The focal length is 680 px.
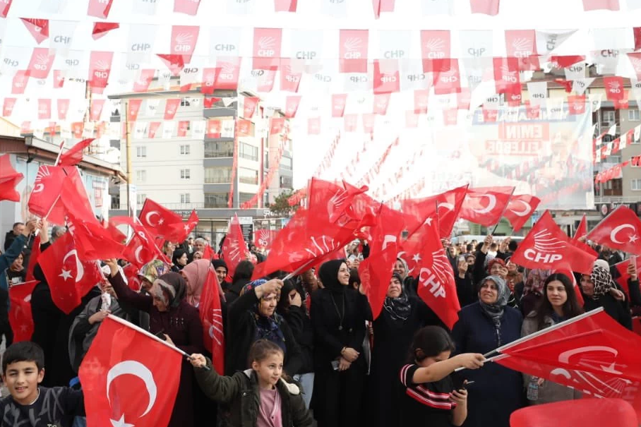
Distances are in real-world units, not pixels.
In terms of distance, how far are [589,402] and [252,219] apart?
106 feet

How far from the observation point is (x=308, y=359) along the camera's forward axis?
19.1ft

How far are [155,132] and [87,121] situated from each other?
2094mm

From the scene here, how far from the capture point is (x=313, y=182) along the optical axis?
273 inches

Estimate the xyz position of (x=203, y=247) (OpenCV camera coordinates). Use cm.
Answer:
(-232, 66, 1330)

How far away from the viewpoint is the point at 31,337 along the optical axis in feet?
20.6

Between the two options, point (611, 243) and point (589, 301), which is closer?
point (589, 301)

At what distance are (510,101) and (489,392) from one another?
42.5 ft

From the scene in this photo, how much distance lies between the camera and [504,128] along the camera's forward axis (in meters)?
26.9

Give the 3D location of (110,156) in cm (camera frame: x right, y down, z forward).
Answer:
(-1048, -285, 3300)

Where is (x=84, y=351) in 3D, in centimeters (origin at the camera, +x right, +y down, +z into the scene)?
(-199, 116, 565)

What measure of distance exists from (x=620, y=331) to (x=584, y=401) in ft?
3.17

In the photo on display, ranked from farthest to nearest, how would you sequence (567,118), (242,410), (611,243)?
(567,118) → (611,243) → (242,410)

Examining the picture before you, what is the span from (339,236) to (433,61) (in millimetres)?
8878

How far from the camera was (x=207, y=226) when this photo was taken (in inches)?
2473

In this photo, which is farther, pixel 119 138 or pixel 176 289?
pixel 119 138

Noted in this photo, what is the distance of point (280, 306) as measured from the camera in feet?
19.6

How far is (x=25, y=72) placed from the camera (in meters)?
14.8

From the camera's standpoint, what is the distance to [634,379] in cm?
410

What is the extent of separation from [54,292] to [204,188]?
65113mm

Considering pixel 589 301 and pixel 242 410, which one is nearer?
pixel 242 410

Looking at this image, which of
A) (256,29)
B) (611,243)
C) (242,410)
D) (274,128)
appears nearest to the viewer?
(242,410)

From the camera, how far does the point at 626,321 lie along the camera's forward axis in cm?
702
